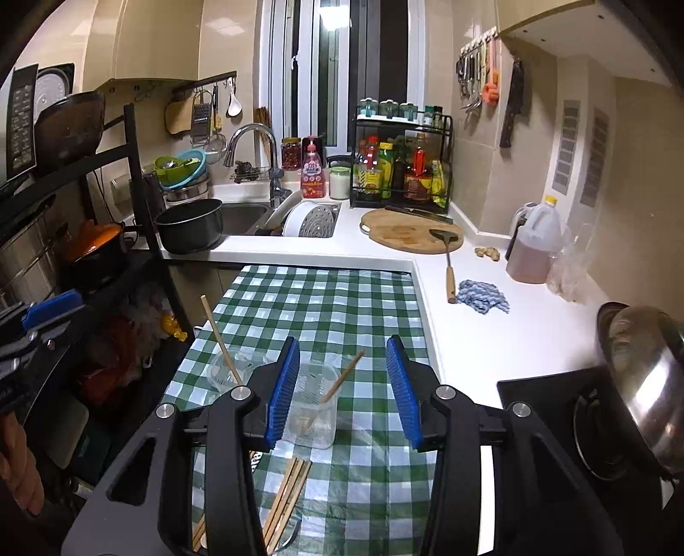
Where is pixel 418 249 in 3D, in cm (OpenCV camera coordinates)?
(21.6, -8.6, 71.2)

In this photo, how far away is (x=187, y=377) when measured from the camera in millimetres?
414

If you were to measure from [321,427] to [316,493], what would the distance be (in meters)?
0.107

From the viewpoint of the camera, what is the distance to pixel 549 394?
313 millimetres

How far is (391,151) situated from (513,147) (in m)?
0.511

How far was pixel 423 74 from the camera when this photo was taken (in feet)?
2.845

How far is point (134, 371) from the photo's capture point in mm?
658

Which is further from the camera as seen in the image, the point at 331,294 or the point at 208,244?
the point at 208,244

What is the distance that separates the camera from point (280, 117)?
3.630ft

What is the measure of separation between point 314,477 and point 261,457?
83 mm

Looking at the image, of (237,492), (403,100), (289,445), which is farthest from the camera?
(403,100)

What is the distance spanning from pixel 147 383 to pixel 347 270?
81.2cm

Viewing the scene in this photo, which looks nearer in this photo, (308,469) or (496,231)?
(308,469)

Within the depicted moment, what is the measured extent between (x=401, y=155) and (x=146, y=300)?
3.824 ft

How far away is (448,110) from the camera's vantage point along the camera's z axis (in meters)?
0.898

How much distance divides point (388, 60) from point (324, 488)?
143.3cm

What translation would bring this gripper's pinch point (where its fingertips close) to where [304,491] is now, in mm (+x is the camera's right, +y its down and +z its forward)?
(-52, 253, 142)

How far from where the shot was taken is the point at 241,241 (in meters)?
0.765

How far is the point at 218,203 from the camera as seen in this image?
75.4 centimetres

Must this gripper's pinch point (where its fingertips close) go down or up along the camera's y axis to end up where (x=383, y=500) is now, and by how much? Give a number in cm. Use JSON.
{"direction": "down", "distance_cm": 26.2}

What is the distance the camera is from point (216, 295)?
83.0cm

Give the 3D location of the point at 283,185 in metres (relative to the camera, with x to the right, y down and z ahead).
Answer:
(-0.259, -0.421, 1.101)

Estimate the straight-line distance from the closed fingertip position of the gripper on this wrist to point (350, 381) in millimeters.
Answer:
337

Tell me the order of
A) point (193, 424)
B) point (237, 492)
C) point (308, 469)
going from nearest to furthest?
point (237, 492), point (193, 424), point (308, 469)

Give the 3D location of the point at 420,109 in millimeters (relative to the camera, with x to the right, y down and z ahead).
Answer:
(325, -700, 879)

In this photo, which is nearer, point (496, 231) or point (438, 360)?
point (438, 360)

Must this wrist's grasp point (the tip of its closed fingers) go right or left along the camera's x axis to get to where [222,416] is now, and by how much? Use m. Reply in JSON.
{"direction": "left", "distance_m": 0.037}
